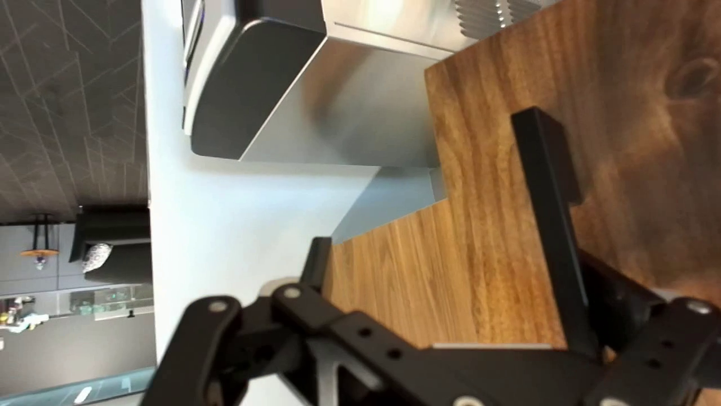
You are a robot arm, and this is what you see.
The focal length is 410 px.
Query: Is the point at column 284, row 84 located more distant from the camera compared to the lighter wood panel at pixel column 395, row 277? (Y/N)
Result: N
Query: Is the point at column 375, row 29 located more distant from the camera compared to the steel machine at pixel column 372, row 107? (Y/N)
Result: N
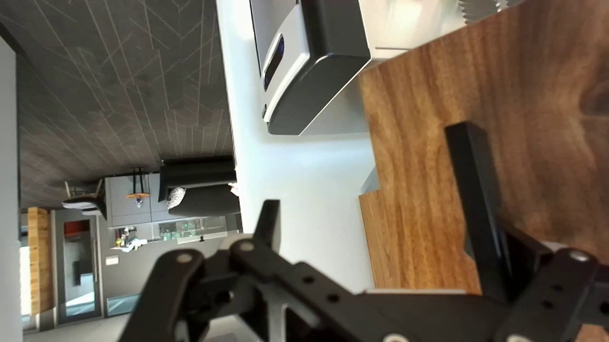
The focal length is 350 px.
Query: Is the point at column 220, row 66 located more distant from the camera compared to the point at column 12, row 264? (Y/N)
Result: Y
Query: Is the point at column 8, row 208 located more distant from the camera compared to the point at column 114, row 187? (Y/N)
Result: N
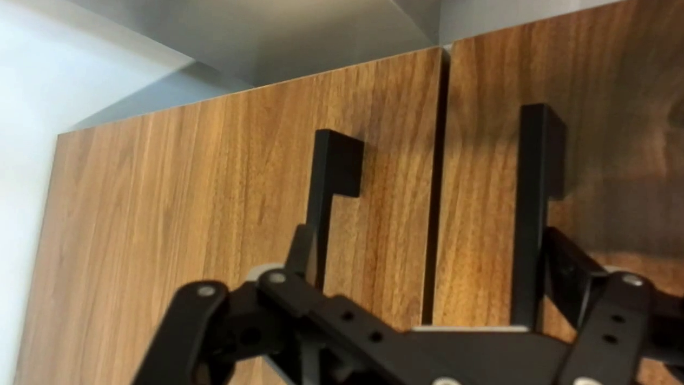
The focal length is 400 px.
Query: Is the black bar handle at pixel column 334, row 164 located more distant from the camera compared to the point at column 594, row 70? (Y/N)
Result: Y
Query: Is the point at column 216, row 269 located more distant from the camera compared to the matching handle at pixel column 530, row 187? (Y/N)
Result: Y
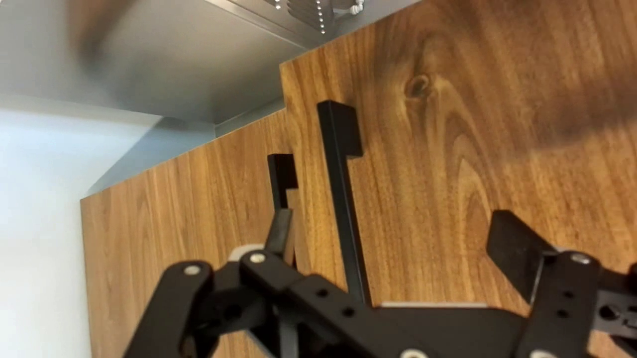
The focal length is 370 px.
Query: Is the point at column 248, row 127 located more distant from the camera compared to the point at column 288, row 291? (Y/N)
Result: Y
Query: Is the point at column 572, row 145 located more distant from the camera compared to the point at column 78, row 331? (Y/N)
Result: N
